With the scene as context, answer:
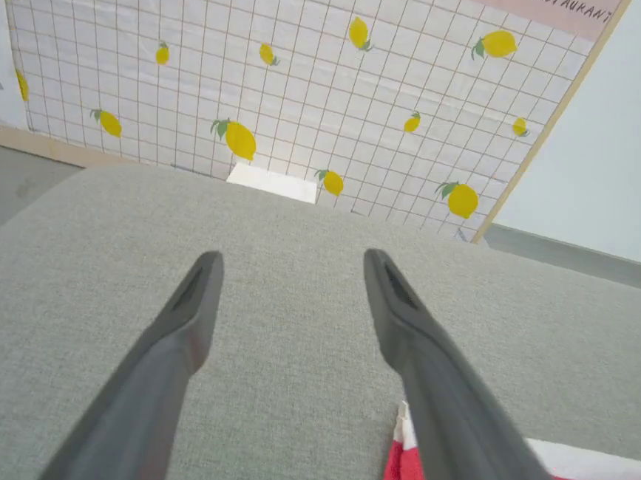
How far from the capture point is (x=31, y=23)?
2.215 feet

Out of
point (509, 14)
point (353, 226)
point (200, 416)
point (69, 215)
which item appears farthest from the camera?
point (509, 14)

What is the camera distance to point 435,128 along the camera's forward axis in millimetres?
798

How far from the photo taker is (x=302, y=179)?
2.874 ft

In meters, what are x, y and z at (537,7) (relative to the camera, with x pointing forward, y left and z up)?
(0.668, -0.383, 0.414)

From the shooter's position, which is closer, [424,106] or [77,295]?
[77,295]

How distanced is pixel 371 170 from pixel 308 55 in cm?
28.5

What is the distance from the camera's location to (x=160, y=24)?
2.251ft

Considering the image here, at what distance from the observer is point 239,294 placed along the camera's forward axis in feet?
0.916

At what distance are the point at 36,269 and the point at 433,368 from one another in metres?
0.291

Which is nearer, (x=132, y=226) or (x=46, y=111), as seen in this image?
(x=132, y=226)

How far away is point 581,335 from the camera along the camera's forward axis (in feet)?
1.199

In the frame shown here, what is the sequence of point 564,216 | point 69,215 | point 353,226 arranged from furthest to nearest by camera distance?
point 564,216 > point 353,226 > point 69,215

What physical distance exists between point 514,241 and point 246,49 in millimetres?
918

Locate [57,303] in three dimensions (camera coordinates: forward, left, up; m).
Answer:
(0.231, 0.179, -0.044)

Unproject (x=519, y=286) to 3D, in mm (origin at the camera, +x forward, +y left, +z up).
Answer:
(403, -207, -49)

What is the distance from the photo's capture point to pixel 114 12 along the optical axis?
0.671 meters

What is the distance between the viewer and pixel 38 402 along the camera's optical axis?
0.180 meters

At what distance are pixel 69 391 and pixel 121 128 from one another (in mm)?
783

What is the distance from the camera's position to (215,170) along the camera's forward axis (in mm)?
867

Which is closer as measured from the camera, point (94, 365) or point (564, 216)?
point (94, 365)

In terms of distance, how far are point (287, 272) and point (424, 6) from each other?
2.015ft

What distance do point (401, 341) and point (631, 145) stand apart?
118.0cm
